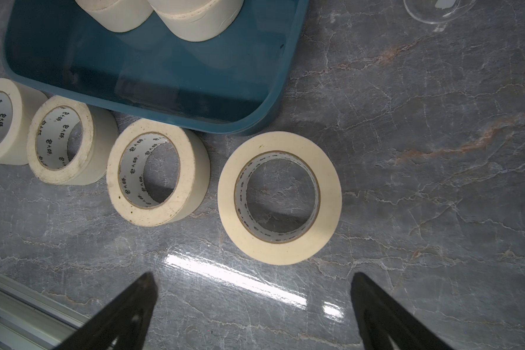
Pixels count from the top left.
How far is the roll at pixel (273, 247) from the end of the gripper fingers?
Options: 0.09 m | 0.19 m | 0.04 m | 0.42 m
0.09 m
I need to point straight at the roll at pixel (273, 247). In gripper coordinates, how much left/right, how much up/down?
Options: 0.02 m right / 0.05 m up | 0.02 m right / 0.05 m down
0.02 m right / 0.05 m down
